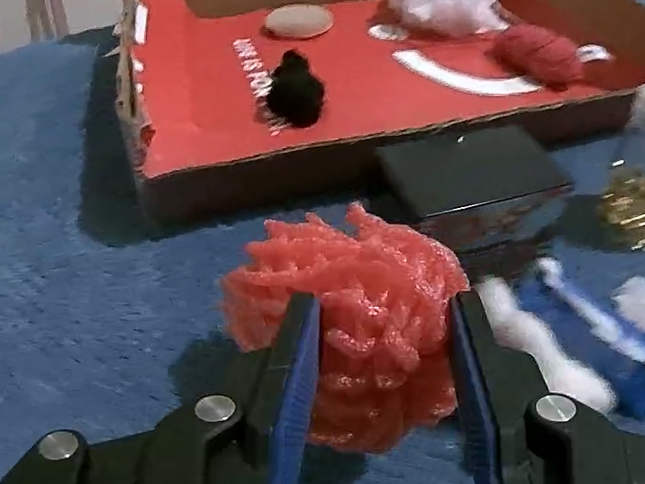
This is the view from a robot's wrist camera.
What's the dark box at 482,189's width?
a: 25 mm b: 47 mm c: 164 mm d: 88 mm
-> b
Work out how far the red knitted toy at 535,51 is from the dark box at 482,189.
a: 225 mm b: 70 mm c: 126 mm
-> a
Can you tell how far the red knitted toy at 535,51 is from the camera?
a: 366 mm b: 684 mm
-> a
